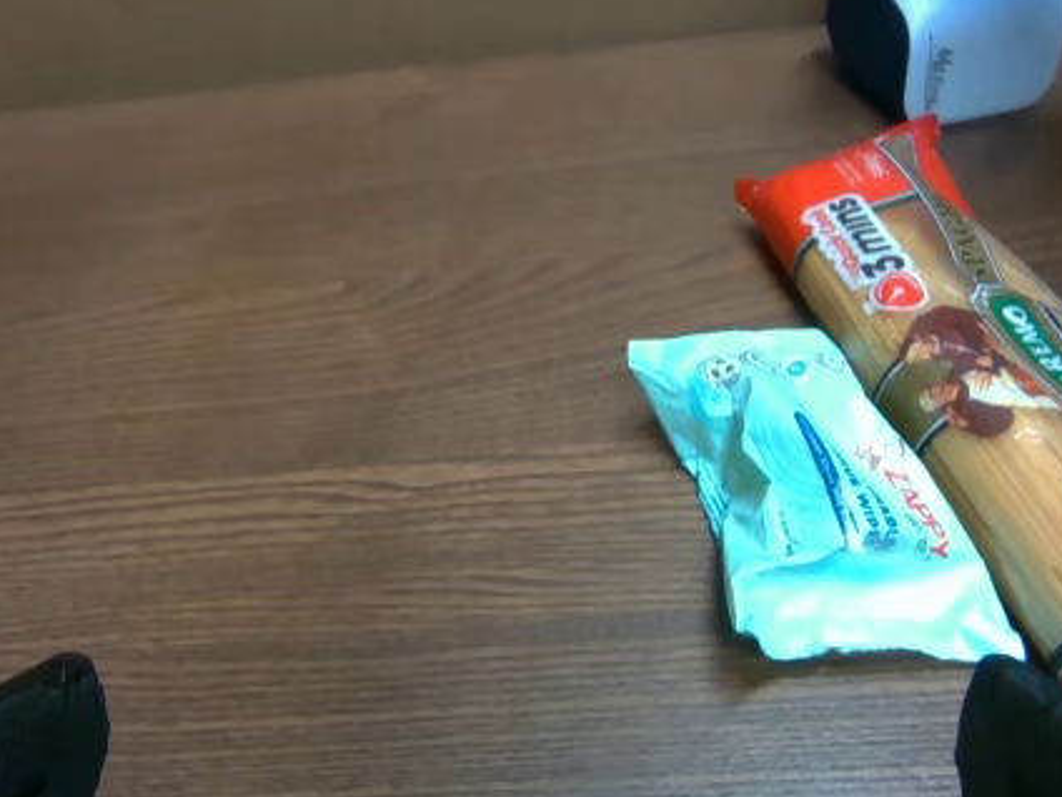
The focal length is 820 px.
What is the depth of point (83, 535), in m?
0.30
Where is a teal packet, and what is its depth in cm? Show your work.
Pixel: (855, 570)
Endpoints: (721, 541), (921, 462)
Size in the image = √((921 - 721)² + (541 - 462)²) = 215 px
True size ≈ 6.7 cm
Distance from the camera = focal length · true size / size in the image = 820 · 6.7 / 215 = 25.6 cm
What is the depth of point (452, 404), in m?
0.33
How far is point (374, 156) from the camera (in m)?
0.49
